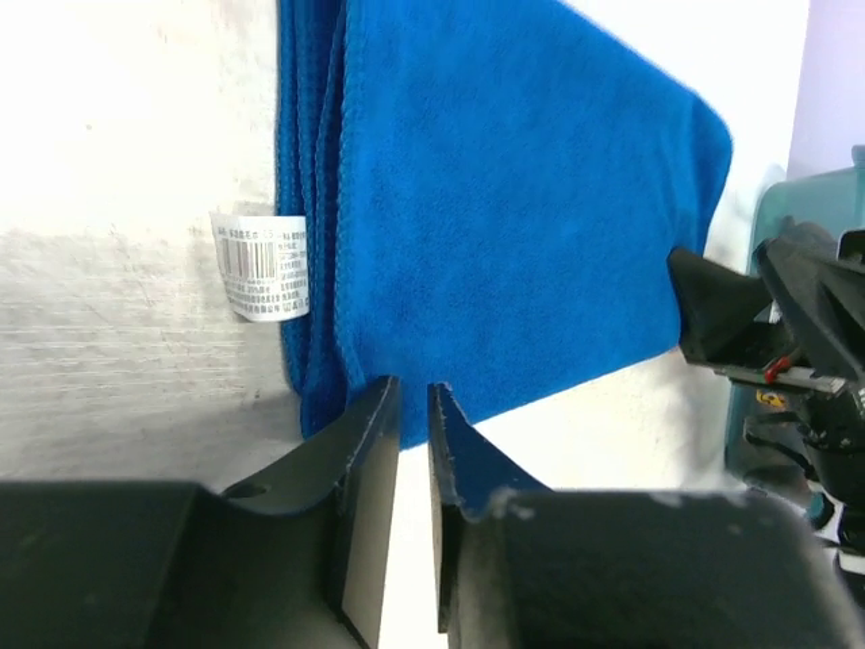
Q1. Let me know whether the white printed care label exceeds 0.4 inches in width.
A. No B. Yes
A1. B

